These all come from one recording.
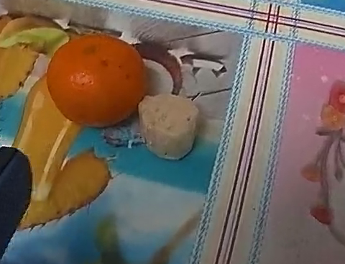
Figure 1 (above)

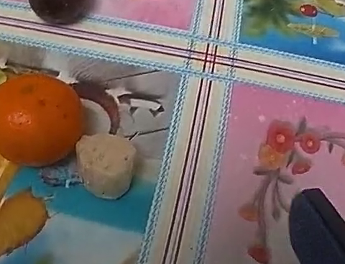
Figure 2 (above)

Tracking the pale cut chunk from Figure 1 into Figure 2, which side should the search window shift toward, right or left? left
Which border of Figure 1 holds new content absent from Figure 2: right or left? left
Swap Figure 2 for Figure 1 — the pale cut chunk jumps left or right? right
